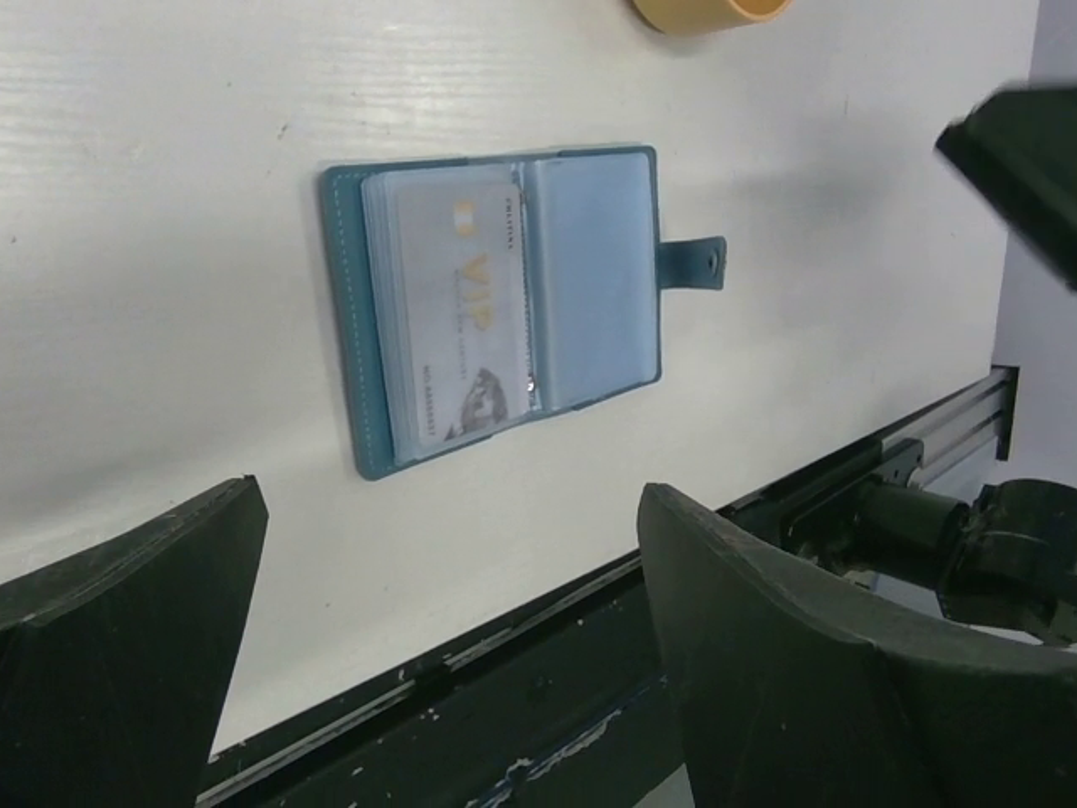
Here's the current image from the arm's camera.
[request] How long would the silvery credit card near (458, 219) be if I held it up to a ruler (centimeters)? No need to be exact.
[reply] around 9 centimeters
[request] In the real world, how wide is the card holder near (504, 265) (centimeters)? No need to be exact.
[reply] around 10 centimeters
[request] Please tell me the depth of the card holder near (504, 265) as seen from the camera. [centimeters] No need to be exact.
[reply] around 26 centimeters
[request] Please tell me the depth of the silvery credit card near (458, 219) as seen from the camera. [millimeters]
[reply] around 247 millimeters
